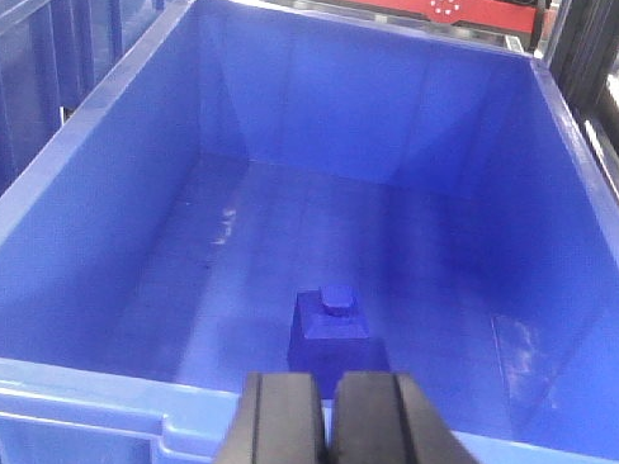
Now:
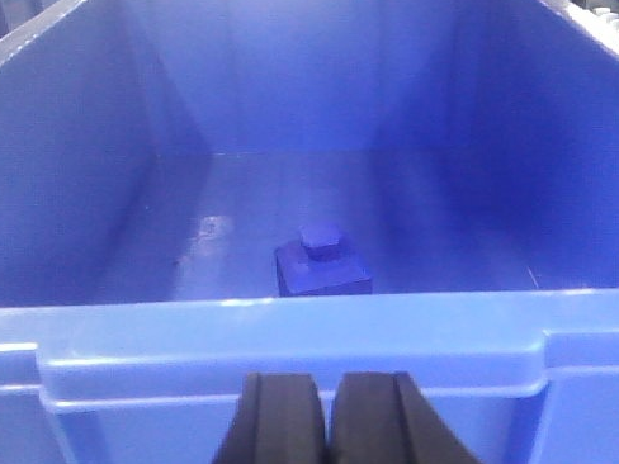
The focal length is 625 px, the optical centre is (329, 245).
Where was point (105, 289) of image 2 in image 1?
[149, 281]
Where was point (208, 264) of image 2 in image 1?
[235, 274]
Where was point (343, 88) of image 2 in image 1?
[375, 130]
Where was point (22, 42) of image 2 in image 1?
[126, 80]
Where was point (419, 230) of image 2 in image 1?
[413, 277]
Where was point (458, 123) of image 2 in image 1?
[467, 180]
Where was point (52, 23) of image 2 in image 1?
[149, 58]
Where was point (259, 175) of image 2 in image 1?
[287, 192]
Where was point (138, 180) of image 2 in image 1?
[184, 178]
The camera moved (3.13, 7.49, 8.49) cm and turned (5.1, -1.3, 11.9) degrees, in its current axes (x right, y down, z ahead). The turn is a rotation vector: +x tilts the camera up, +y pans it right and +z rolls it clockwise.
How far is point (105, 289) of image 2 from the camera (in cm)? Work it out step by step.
Match in image 1: (149, 281)
Lens distortion: small
Corrected for the turn = (149, 281) rotated by (-5.1, 1.3, -11.9) degrees = (179, 372)
Disparity in y = 372 - 289 = 83 px
Pixels from centre = 372 - 245 = 127 px
Depth = (focal length · move down - pixels from centre · move ahead) / disparity = (625 · 7.49 - 127 · 8.49) / 83 = (4681.25 - 1078.23) / 83 = 3603.02 / 83 = 43.4 cm
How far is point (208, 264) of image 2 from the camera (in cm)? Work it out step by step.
Match in image 1: (235, 274)
Lens distortion: small
Corrected for the turn = (235, 274) rotated by (-5.1, 1.3, -11.9) degrees = (262, 347)
Disparity in y = 347 - 264 = 83 px
Pixels from centre = 347 - 245 = 102 px
Depth = (focal length · move down - pixels from centre · move ahead) / disparity = (625 · 7.49 - 102 · 8.49) / 83 = (4681.25 - 865.98) / 83 = 3815.27 / 83 = 46.0 cm
